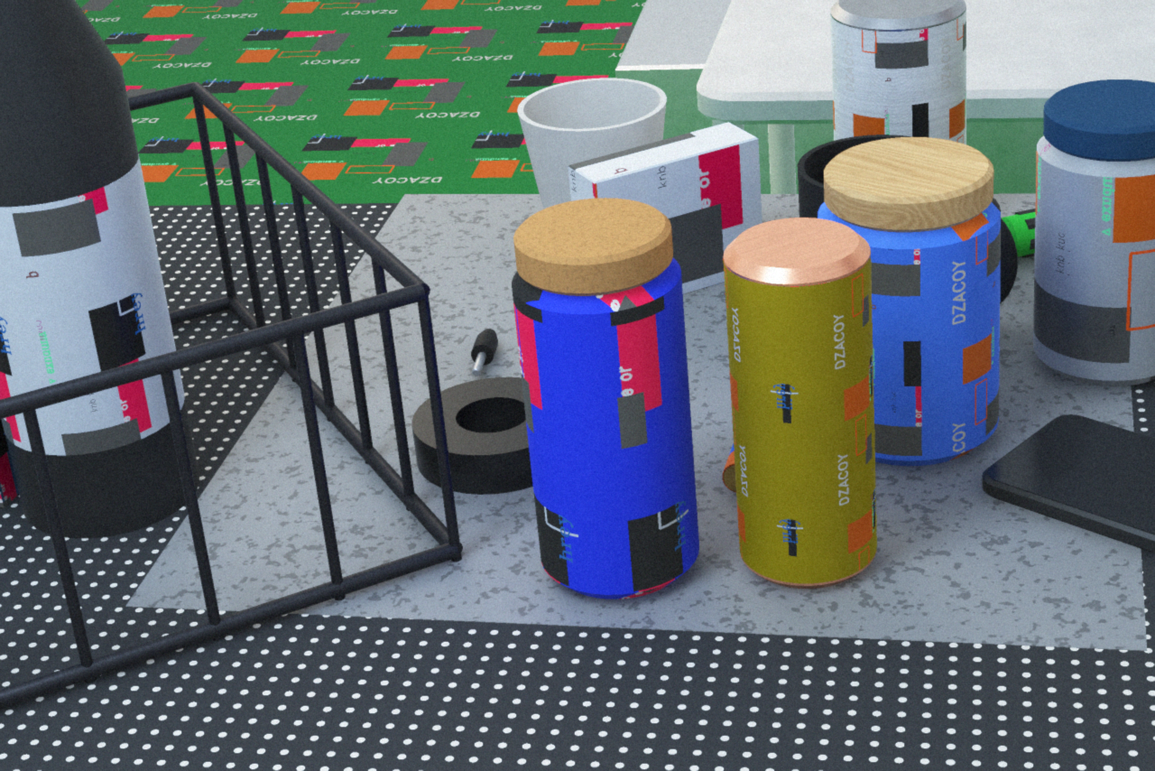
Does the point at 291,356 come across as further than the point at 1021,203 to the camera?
No

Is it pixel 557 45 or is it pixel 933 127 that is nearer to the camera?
pixel 933 127

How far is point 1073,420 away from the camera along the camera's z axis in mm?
893

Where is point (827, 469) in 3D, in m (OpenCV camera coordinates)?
(0.092, 0.031, 0.784)

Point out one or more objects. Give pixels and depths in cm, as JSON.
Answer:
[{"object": "can", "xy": [802, 400], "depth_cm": 76.9}, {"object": "jar", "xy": [606, 395], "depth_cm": 76.9}]

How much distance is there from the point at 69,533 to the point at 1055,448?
1.345 ft

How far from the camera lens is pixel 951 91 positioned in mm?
1041

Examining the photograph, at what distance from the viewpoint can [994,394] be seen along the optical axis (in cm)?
88.7

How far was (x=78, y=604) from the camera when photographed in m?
0.78

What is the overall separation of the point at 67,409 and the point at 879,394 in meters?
0.33

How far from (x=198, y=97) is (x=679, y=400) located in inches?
13.57

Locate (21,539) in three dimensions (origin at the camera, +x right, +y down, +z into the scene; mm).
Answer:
(-233, 65, 894)

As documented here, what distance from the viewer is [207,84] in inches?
135.67

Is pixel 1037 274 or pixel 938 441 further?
pixel 1037 274

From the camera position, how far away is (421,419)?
91.9 centimetres

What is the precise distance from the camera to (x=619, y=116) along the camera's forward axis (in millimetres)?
1119

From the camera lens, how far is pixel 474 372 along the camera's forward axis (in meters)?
0.98

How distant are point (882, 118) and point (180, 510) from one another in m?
0.39
